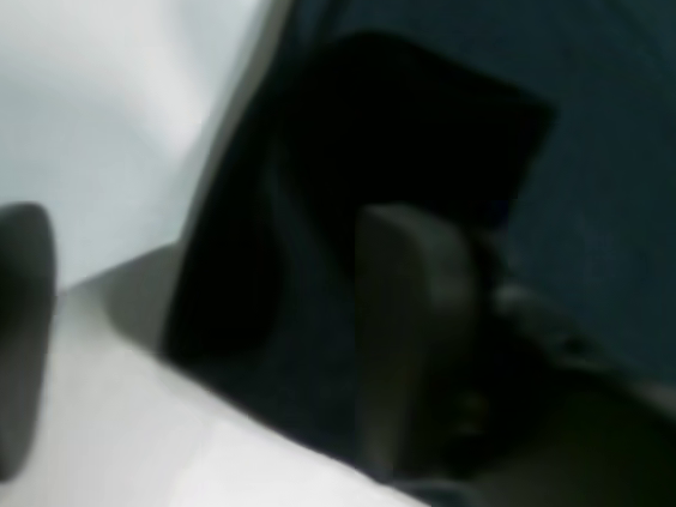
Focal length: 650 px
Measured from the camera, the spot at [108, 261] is 0.116 m away.
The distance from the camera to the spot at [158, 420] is 0.120 m.
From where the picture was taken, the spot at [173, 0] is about 0.128 m away.
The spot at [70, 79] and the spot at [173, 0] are 0.029 m apart.
